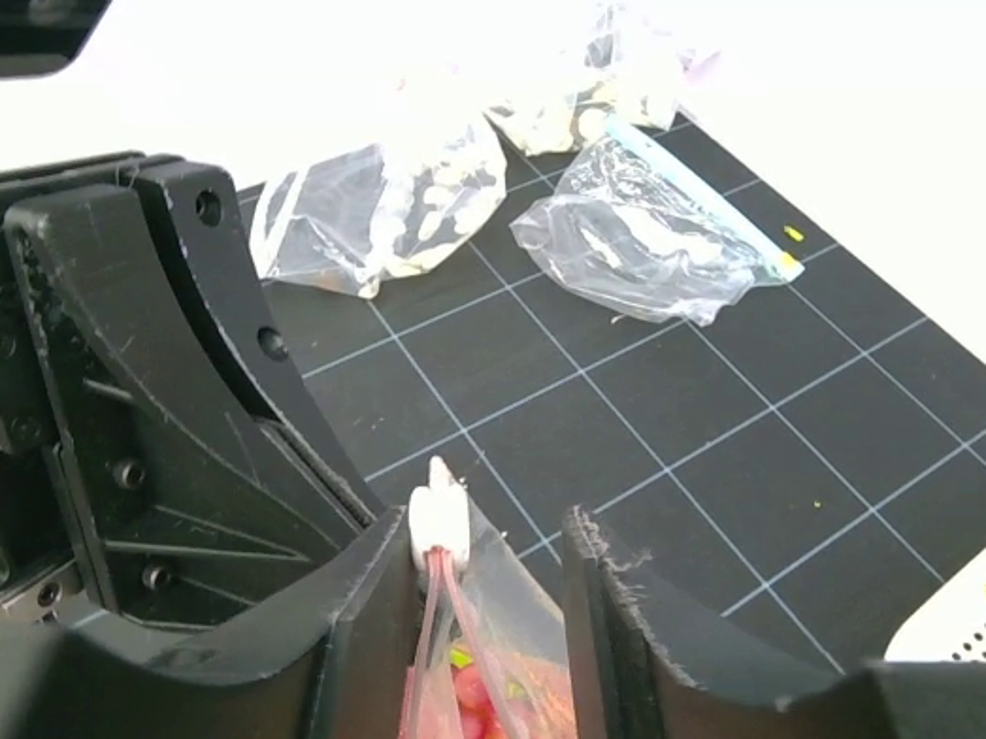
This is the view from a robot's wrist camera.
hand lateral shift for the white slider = Left 0.8 centimeters.
